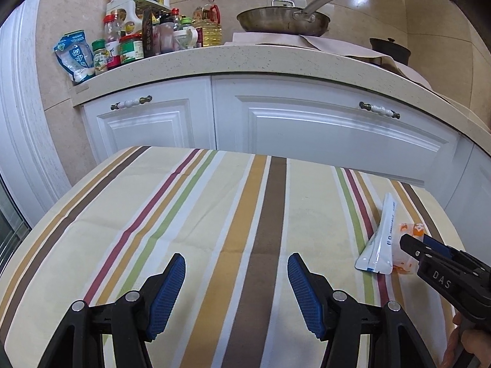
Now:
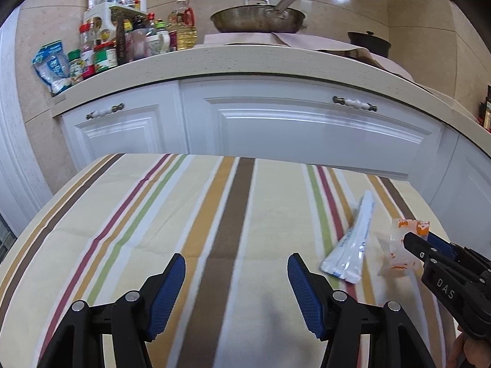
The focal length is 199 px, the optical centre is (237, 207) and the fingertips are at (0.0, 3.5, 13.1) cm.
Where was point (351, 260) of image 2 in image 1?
[380, 257]
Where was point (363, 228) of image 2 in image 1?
[387, 227]
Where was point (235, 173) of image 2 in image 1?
[268, 171]
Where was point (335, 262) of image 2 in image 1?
[367, 259]
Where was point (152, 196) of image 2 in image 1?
[186, 190]
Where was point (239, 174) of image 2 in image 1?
[272, 173]
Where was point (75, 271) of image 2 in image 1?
[104, 263]
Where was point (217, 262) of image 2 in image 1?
[260, 257]
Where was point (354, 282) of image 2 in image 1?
[384, 277]
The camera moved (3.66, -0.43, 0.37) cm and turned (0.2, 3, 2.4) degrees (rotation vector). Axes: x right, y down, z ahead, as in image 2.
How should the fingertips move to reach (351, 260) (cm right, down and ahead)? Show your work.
Match in image 1: (380, 257)
Lens distortion: too large to triangulate
Estimated depth ≈ 17.1 cm
Right of the camera ≈ 11.4 cm
Down from the camera ≈ 5.3 cm
Offset = (right, down, depth) - fingertips = (11.4, 5.3, 17.1) - (0.0, 3.5, 13.1) = (11.4, 1.8, 4.0) cm
Between the fingers? no
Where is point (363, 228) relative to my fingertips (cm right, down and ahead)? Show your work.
Match in image 1: (387, 227)
Lens distortion: too large to triangulate
Estimated depth ≈ 18.3 cm
Right of the camera ≈ 13.7 cm
Down from the camera ≈ 2.2 cm
Offset = (right, down, depth) - fingertips = (13.7, 2.2, 18.3) - (0.0, 3.5, 13.1) = (13.7, -1.3, 5.2) cm
Between the fingers? no
